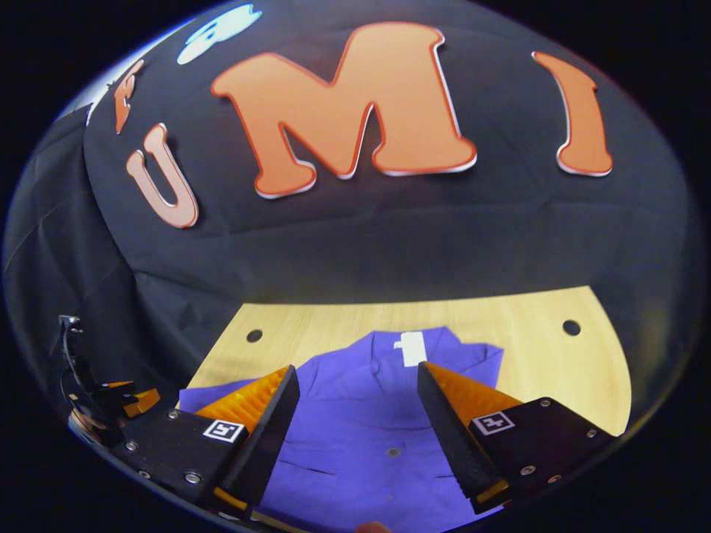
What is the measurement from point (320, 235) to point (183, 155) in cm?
35.5

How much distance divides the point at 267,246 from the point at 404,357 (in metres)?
0.399

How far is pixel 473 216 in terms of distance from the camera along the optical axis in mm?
372

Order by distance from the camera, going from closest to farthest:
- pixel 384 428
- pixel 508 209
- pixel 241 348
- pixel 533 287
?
pixel 384 428 < pixel 508 209 < pixel 533 287 < pixel 241 348

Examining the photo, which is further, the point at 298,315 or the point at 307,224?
the point at 298,315

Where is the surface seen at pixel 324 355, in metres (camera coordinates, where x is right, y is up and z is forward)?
(-0.069, -0.224, 0.489)

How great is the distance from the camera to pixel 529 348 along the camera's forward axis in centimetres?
38.3

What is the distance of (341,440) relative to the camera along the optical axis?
284 mm

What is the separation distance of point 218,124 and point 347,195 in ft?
0.918

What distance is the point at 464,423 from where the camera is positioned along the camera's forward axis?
0.229 feet

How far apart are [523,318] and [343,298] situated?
1.562 feet

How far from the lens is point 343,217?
0.415 metres

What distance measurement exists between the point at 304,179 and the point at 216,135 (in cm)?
19.6

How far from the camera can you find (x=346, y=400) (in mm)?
361

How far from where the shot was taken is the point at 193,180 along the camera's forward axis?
0.376 metres

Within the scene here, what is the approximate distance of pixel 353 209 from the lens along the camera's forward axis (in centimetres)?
40.0

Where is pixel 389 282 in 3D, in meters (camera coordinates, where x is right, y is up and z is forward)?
(0.079, -0.042, 0.548)

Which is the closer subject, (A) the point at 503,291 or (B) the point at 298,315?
(A) the point at 503,291

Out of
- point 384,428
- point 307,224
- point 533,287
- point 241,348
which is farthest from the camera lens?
point 241,348

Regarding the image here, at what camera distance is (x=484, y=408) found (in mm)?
77

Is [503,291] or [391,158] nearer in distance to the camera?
[391,158]

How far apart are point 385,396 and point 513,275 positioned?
41.3 cm

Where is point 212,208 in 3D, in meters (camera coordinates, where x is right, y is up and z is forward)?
(-0.302, 0.144, 0.426)
